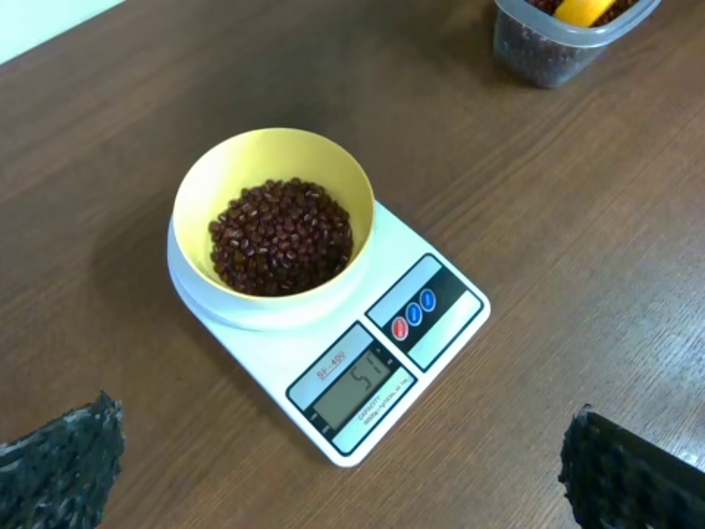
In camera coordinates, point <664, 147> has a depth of 42.4 cm.
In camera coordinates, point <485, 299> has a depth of 33.8 cm.
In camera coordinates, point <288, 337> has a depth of 31.2 cm.
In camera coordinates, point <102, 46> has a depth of 46.2 cm.
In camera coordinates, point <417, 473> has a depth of 30.0 cm.
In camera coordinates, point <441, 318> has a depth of 32.9 cm.
